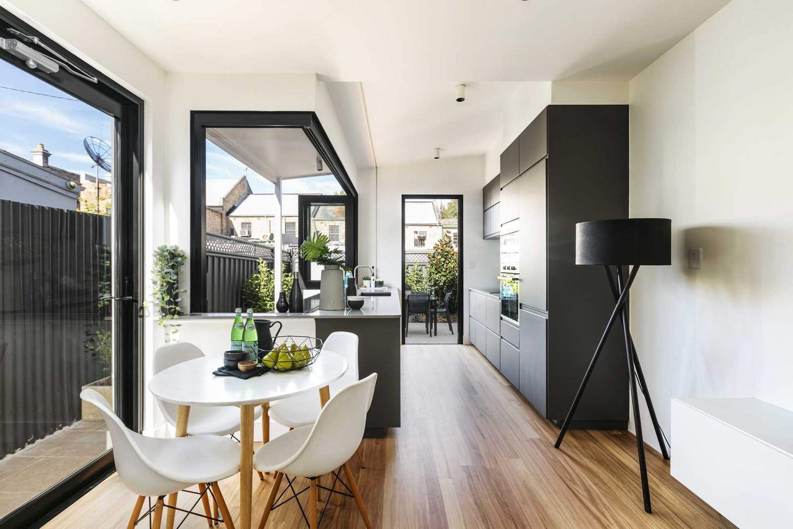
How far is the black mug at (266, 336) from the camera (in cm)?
214.8
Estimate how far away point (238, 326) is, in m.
1.989
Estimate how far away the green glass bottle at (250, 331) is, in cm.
197.2
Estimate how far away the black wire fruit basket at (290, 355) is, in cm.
178.4
